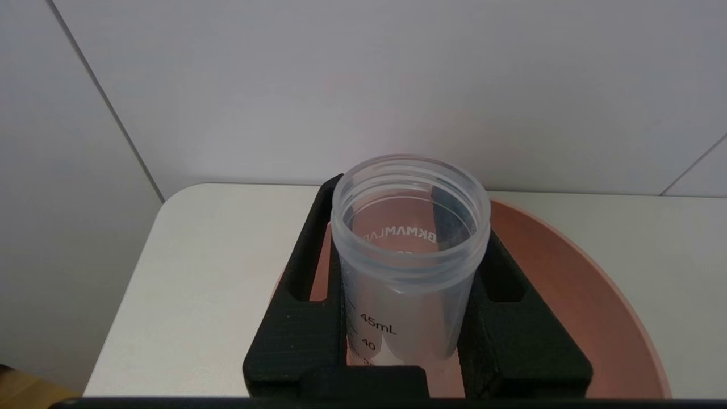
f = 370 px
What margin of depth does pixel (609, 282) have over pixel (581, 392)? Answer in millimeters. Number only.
92
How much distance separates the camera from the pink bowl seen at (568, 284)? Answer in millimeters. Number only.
170
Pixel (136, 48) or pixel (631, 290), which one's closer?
pixel (136, 48)
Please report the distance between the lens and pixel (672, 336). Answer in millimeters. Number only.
223
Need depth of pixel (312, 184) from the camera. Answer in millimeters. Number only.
279
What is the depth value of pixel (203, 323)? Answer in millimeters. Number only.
214
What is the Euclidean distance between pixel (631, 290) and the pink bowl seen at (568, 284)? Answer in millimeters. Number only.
110
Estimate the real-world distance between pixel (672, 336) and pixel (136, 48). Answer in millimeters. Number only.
349
